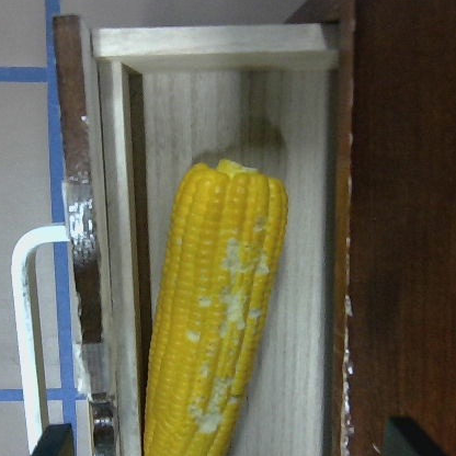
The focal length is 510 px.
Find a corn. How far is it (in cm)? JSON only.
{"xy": [230, 208], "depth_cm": 20.0}
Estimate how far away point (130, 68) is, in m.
0.209
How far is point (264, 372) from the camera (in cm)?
26.1
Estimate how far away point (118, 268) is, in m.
0.214
